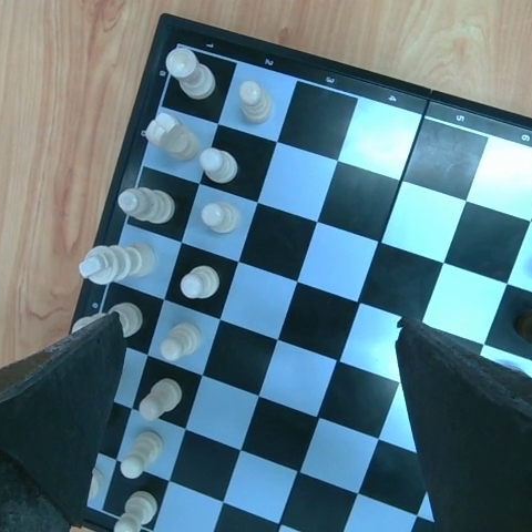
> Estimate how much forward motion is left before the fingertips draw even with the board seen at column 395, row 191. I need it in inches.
3.8
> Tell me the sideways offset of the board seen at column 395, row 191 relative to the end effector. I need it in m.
right: 0.065
